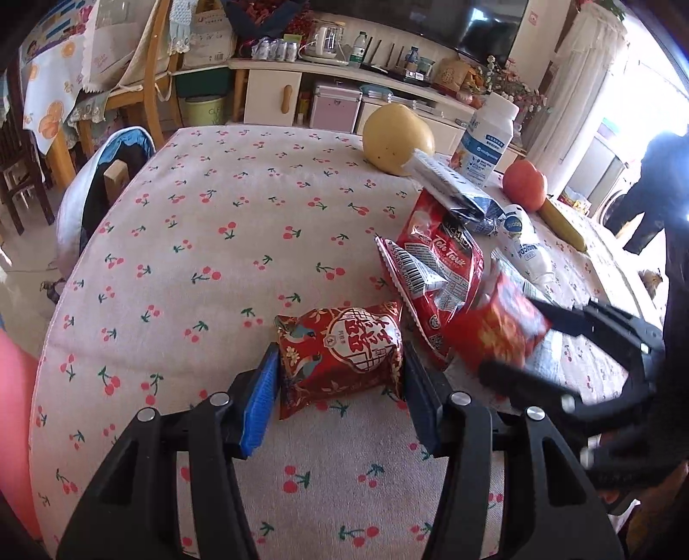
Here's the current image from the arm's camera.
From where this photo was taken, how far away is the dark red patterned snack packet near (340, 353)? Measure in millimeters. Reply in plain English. The range from the camera to the dark red patterned snack packet near (340, 353) is 104 millimeters.
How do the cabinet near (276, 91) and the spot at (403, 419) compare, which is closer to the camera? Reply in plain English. Of the cabinet near (276, 91) and the spot at (403, 419), the lower depth value goes to the spot at (403, 419).
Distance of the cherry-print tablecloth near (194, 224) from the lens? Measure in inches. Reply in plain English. The camera is separated from the cherry-print tablecloth near (194, 224) by 6.6 inches.
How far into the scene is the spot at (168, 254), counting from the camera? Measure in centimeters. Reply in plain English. The spot at (168, 254) is at a depth of 14.7 centimeters.
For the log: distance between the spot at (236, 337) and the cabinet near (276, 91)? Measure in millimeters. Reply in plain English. The vector from the spot at (236, 337) to the cabinet near (276, 91) has a length of 1216 millimeters.
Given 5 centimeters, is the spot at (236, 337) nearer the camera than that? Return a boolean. False
